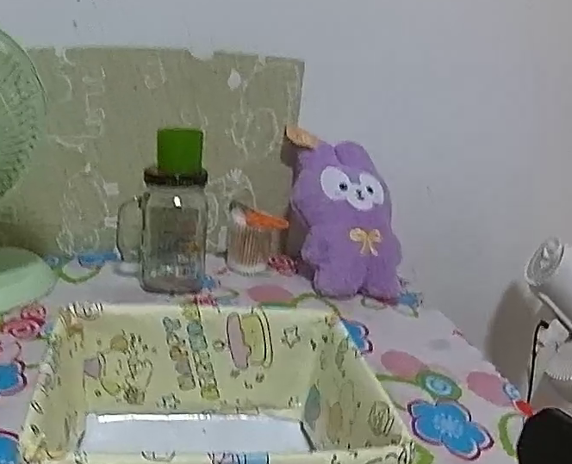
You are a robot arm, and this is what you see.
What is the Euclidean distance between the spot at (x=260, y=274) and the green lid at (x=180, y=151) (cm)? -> 21 cm
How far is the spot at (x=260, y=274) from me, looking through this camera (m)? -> 0.69 m
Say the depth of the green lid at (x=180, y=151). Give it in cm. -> 57 cm
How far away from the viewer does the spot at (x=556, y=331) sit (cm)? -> 81 cm
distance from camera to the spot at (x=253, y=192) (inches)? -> 30 in
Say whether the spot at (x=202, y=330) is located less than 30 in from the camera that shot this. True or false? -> true
